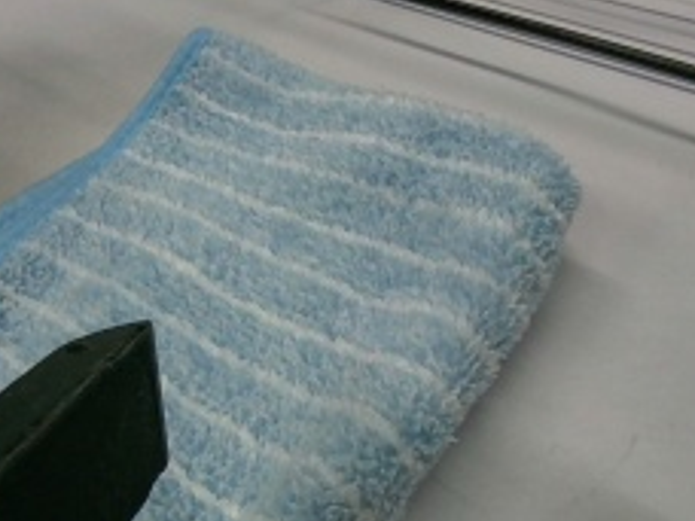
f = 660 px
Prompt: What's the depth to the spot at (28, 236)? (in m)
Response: about 0.191 m

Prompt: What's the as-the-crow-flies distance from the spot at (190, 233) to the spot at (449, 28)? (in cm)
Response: about 14.1 cm

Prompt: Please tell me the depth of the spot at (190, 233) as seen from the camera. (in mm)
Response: about 183 mm

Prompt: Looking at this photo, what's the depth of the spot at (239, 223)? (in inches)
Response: about 7.2 in

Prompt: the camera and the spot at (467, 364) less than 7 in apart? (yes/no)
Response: yes

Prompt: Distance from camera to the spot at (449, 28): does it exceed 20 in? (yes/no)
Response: no

